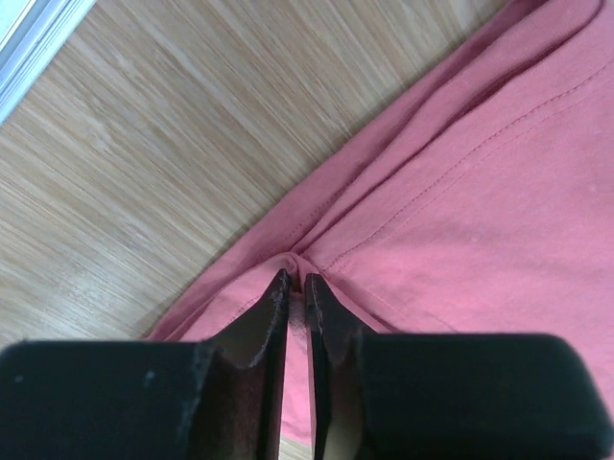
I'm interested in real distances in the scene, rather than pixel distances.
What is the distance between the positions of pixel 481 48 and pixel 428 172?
46mm

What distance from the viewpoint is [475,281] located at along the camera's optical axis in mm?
182

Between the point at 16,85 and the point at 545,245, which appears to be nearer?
the point at 16,85

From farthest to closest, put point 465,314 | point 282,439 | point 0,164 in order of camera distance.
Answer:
point 282,439 → point 465,314 → point 0,164

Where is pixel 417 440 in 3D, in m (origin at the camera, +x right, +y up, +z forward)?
(0.009, -0.016, 0.029)

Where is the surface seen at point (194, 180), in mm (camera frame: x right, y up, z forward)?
(-43, 20, 143)

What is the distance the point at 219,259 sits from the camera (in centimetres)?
16.3

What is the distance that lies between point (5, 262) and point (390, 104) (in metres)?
0.171

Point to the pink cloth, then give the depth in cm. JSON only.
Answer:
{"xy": [451, 182], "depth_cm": 15.0}

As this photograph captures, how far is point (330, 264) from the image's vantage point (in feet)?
0.552

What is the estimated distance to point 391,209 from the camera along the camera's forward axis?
0.508 feet

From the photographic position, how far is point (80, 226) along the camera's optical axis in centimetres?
15.2

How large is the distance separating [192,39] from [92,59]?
0.108ft

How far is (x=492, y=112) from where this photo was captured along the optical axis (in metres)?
0.133

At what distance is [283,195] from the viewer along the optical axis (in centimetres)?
14.9

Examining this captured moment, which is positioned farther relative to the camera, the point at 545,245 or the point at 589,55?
the point at 545,245

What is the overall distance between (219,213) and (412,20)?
9.6cm

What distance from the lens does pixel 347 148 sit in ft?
0.455
